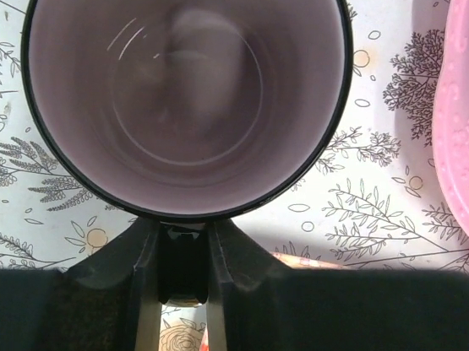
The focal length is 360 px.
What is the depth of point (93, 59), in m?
0.125
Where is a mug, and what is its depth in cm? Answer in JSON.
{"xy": [186, 47], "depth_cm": 14.4}
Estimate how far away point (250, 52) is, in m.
0.141
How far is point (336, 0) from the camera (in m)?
0.099
